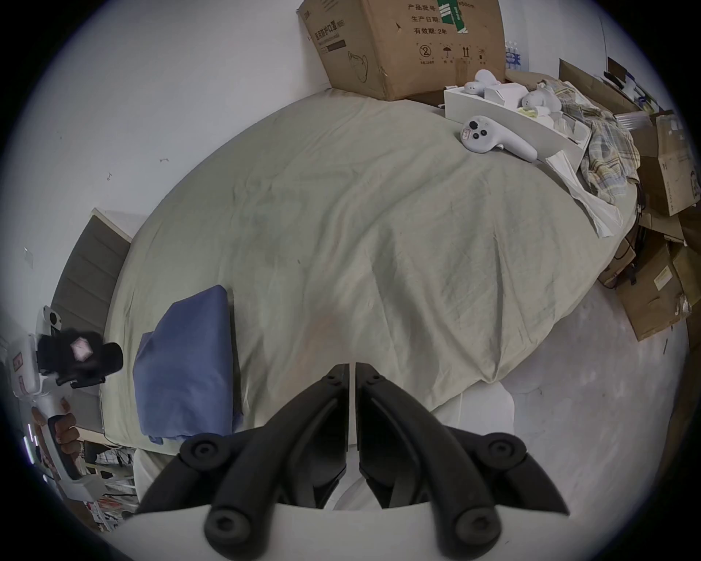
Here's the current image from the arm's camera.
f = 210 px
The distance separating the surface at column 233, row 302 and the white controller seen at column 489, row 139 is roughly 0.438 meters.
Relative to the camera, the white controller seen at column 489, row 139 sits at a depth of 0.222 meters.
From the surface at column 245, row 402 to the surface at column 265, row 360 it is 0.054 meters.
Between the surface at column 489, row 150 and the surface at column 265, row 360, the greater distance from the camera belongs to the surface at column 489, row 150.
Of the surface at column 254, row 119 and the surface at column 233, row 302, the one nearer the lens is the surface at column 233, row 302.
